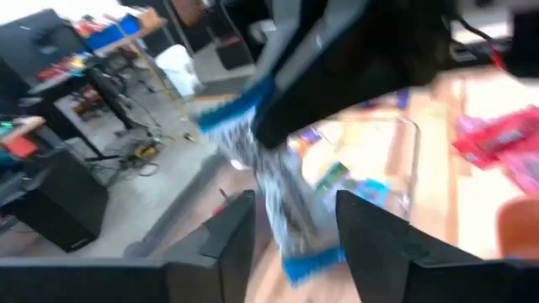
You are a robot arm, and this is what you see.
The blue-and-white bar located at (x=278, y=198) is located 0.010 metres from the end effector's fingertips.
